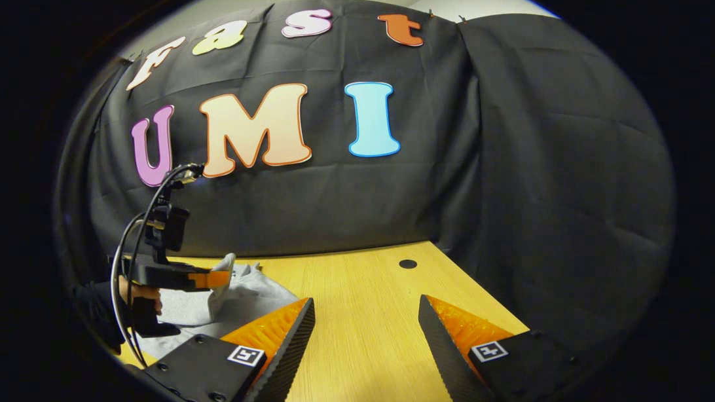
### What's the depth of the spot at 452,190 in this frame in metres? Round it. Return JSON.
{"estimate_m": 0.75}

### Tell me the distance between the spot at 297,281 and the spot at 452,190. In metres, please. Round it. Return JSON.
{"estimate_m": 0.66}

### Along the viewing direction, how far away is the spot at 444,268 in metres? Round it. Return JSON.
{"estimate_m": 0.55}

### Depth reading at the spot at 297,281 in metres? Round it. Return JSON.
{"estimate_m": 0.53}

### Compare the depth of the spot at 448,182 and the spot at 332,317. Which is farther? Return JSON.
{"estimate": "spot at 448,182"}

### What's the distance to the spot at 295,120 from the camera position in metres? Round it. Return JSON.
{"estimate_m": 0.61}

